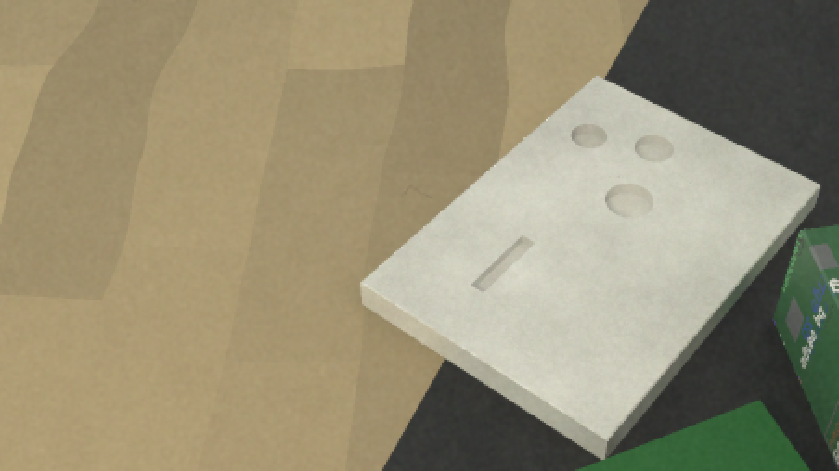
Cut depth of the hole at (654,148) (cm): 0.4
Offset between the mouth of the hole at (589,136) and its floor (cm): 0.5
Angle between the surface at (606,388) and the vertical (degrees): 90
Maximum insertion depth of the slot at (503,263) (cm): 0.4
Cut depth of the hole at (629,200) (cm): 0.5
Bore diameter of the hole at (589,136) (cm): 1.3
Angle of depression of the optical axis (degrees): 47
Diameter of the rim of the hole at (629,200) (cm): 1.7
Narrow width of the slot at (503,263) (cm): 0.5
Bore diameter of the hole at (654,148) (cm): 1.4
